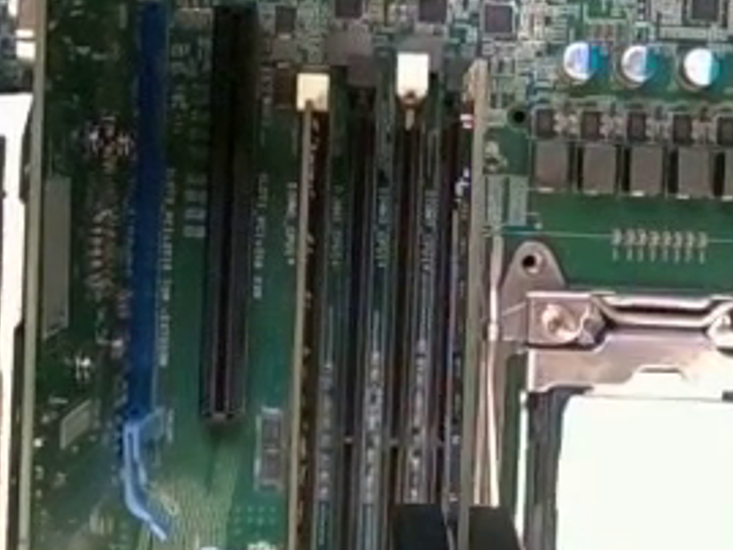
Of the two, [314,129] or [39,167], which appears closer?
[39,167]

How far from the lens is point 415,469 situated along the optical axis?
9.47 inches

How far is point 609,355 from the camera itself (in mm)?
237

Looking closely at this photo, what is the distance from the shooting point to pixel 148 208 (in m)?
0.239

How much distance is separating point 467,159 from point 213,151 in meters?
0.056

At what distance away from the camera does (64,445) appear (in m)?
0.188

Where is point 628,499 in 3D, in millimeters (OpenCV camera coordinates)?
(57, 49, 237)

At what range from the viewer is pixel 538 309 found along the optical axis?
0.237 m

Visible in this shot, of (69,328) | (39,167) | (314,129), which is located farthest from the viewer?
(314,129)

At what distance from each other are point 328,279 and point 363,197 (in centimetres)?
2.0

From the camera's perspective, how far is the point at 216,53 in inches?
9.16

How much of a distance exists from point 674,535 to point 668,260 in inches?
2.38

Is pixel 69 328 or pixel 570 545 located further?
pixel 570 545

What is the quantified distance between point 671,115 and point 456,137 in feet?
0.160

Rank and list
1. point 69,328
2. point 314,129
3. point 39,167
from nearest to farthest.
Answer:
point 39,167 → point 69,328 → point 314,129

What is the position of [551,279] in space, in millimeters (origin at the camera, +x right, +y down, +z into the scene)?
(41, 1, 239)

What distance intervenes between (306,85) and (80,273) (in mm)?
60

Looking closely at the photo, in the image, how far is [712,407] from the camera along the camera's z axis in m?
0.237

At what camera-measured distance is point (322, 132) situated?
0.748ft

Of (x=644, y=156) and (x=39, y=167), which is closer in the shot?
(x=39, y=167)

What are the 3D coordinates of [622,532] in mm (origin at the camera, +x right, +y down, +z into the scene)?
(56, 56, 238)

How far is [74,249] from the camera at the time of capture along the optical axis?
18.9 centimetres

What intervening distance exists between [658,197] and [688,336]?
31 mm
